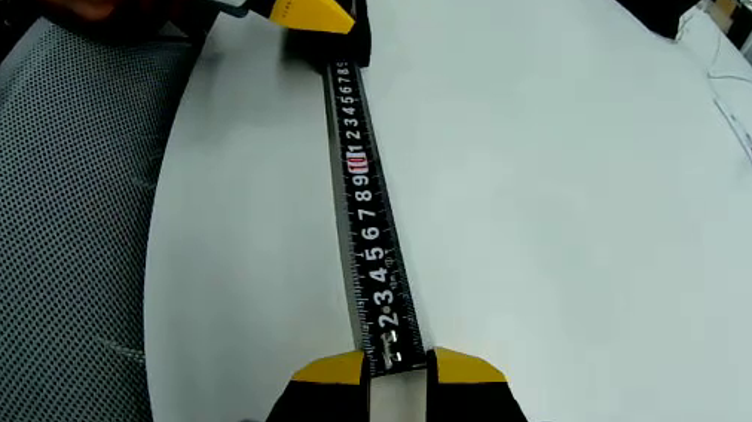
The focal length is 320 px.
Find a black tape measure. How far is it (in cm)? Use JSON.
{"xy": [376, 281], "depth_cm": 12.5}
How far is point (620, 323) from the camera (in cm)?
12.1
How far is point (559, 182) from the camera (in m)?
0.157
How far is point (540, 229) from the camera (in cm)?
14.5
